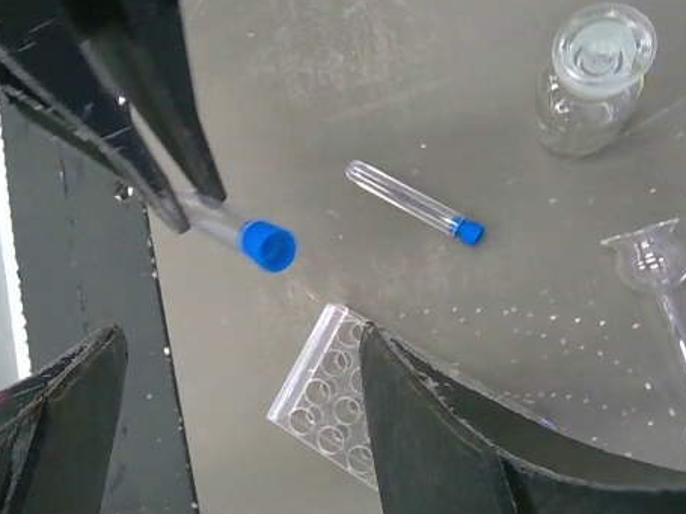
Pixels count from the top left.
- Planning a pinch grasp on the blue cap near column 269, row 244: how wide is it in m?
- To grasp the blue cap near column 269, row 244, the gripper must open about 0.012m.
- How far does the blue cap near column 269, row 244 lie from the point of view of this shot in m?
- Measured from the camera, the blue cap near column 269, row 244 is 0.163m away.
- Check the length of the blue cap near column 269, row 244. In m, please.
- A ruler laid along the blue cap near column 269, row 244 would read about 0.017m.
